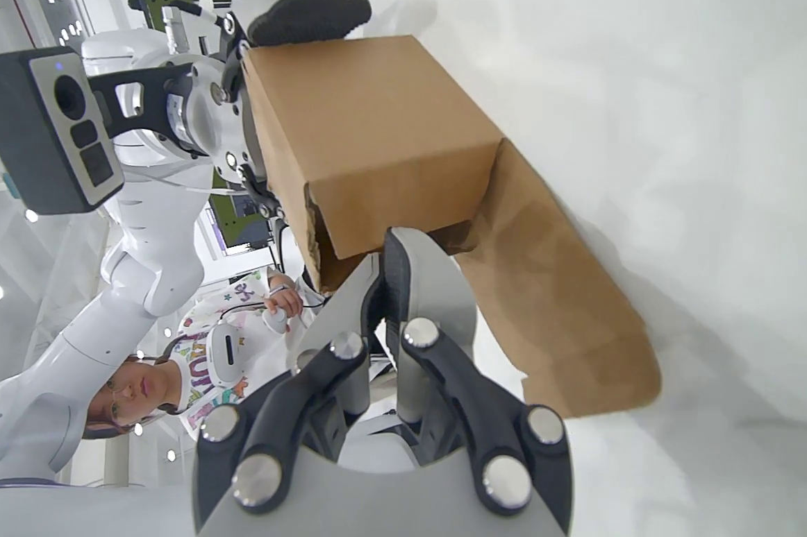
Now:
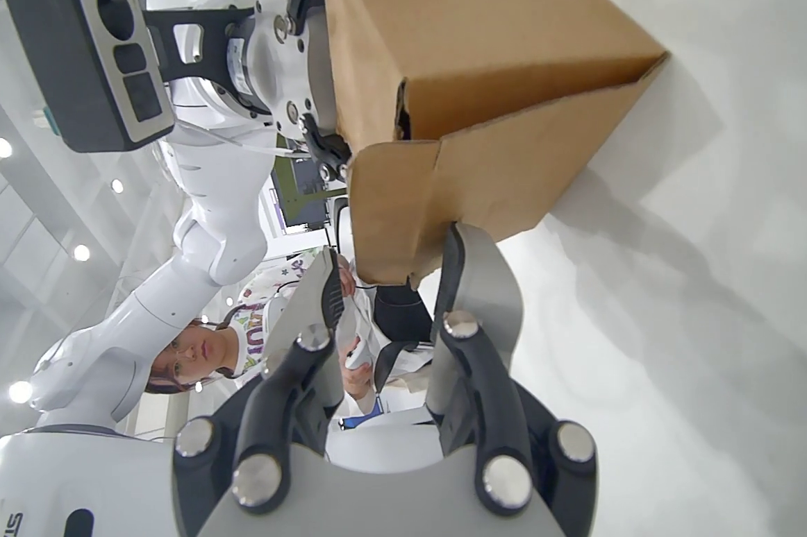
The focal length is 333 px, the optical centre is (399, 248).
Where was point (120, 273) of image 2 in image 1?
[39, 311]
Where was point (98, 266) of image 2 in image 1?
[14, 306]
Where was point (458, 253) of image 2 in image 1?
moved
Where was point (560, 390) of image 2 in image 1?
hidden
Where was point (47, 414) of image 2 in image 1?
out of view
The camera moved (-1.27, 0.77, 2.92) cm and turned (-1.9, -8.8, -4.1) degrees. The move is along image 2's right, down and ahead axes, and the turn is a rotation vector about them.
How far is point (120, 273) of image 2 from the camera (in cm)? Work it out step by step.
In image 1: (39, 311)
Lens distortion: too large to triangulate
Depth: about 510.3 cm
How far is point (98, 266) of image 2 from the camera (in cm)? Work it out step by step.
In image 1: (14, 306)
Lens distortion: too large to triangulate
Depth: about 469.9 cm
